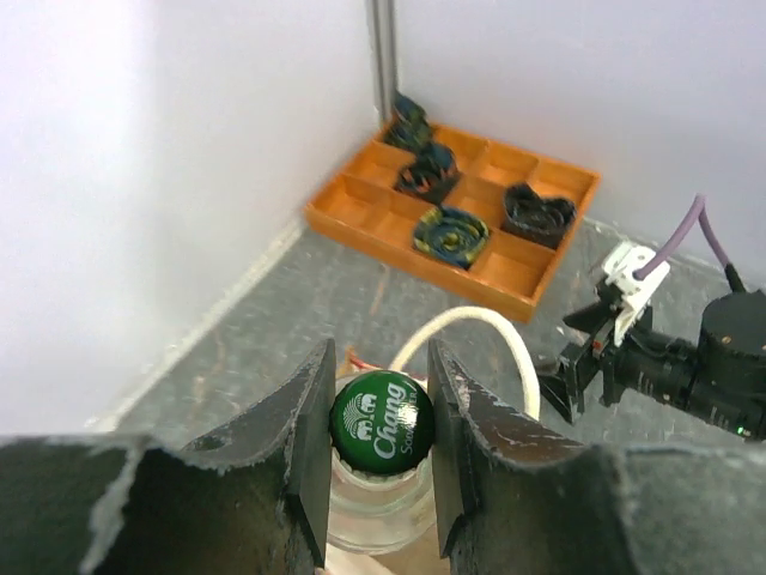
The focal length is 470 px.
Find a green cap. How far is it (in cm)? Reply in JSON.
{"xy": [381, 416], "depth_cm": 11.3}
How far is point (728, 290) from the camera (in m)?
0.602
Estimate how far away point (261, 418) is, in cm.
8.4
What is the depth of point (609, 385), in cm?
41.9
